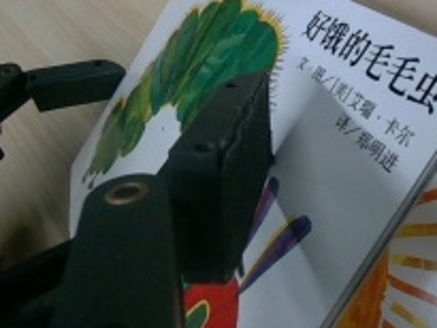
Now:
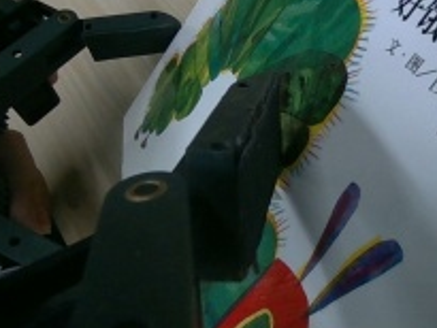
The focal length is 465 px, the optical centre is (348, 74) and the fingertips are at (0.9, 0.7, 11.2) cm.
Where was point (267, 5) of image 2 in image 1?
[201, 43]
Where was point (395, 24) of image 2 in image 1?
[304, 45]
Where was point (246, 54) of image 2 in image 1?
[184, 87]
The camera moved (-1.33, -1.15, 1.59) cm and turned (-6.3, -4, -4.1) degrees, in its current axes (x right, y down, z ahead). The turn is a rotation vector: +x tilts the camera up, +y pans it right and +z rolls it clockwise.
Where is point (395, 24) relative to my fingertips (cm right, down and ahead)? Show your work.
Match in image 1: (304, 45)
Lens distortion: small
Corrected for the turn = (304, 45) rotated by (6.3, 4, 4.1) degrees = (340, -9)
Parallax in x = 340 − 395 = -55 px
Pixels from centre = 340 − 348 = -8 px
Depth = (focal length × move right − pixels from centre × move ahead) ÷ parallax = (465 × (-1.33) − (-8) × 1.59) ÷ (-55) = (-618.45 − (-12.72)) ÷ (-55) = -605.73 ÷ (-55) = 11.0 cm
Right of the camera = (x − centre x) × depth ÷ focal length = (395 − 348) × 11.0 ÷ 465 = 1.1 cm
Down from the camera = (y − centre y) × depth ÷ focal length = (24 − 74) × 11.0 ÷ 465 = -1.2 cm
From the fingertips = (right, down, depth) − fingertips = (1.1, -1.2, 11.0) − (0.9, 0.7, 11.2) = (0.2, -1.9, -0.2) cm
If I closed now, would that point be between the fingertips? no
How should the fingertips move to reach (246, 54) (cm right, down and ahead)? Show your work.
Match in image 1: (184, 87)
Lens distortion: small
Corrected for the turn = (184, 87) rotated by (6.3, 4, 4.1) degrees = (220, 26)
Parallax in y = 26 − 54 = -28 px
Pixels from centre = 26 − 74 = -48 px
Depth = (focal length × move down − pixels from centre × move ahead) ÷ parallax = (465 × (-1.15) − (-48) × 1.59) ÷ (-28) = (-534.75 − (-76.32)) ÷ (-28) = -458.43 ÷ (-28) = 16.4 cm
Right of the camera = (x − centre x) × depth ÷ focal length = (246 − 348) × 16.4 ÷ 465 = -3.6 cm
Down from the camera = (y − centre y) × depth ÷ focal length = (54 − 74) × 16.4 ÷ 465 = -0.7 cm
From the fingertips = (right, down, depth) − fingertips = (-3.6, -0.7, 16.4) − (0.9, 0.7, 11.2) = (-4.5, -1.4, 5.2) cm
If I closed now, would that point be between the fingertips? no
